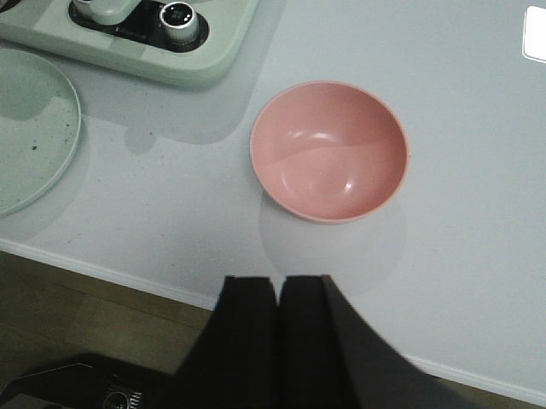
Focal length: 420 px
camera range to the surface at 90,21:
39.0cm
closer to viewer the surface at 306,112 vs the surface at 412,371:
The surface at 412,371
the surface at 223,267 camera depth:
37.2cm
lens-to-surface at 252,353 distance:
7.9cm
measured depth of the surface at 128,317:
106.9cm
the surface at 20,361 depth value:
102.7cm
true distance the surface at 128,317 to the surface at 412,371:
110.3cm
